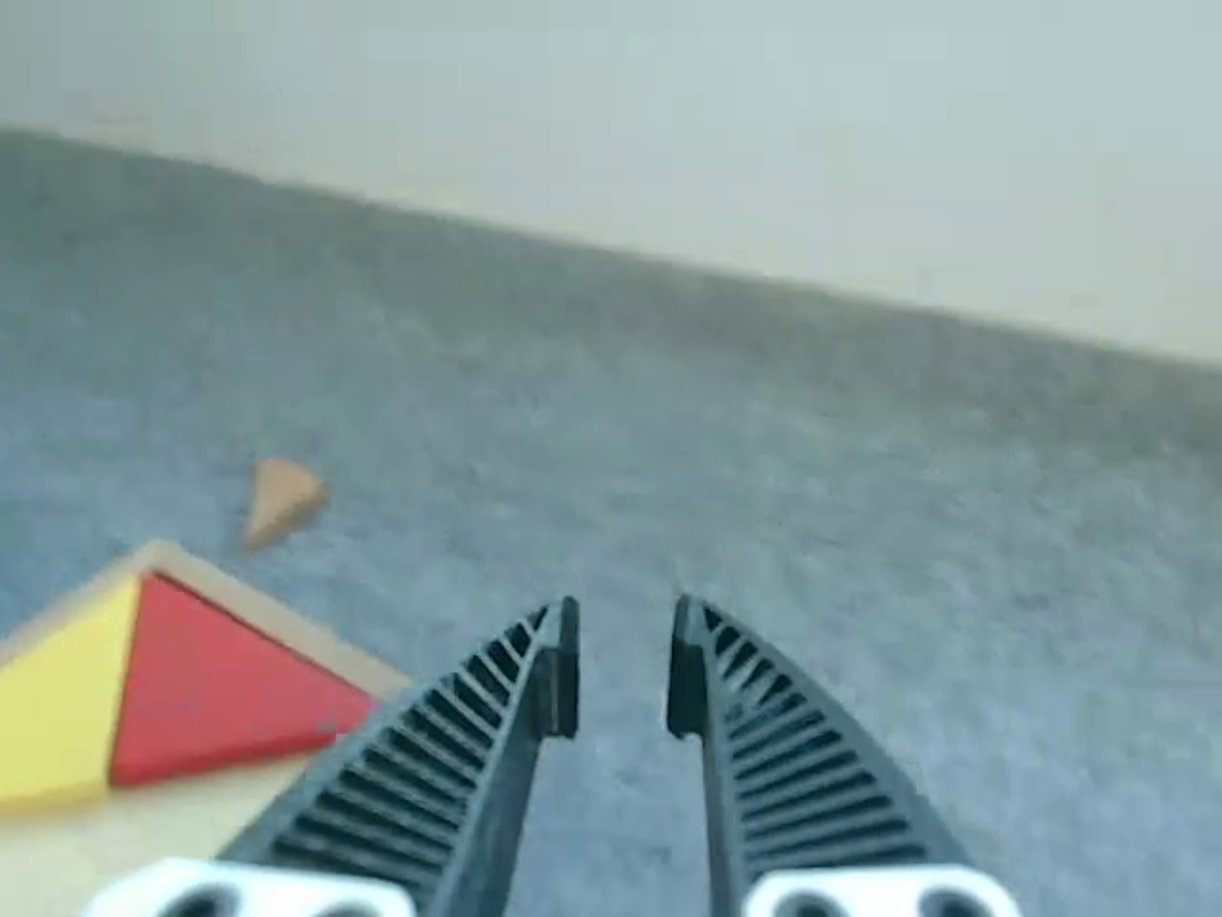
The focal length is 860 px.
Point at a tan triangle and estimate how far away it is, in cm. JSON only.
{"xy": [283, 497], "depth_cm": 28.9}
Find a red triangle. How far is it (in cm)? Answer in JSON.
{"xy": [220, 690], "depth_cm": 22.4}
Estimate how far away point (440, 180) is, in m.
0.476
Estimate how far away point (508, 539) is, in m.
0.290
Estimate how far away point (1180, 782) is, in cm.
24.9
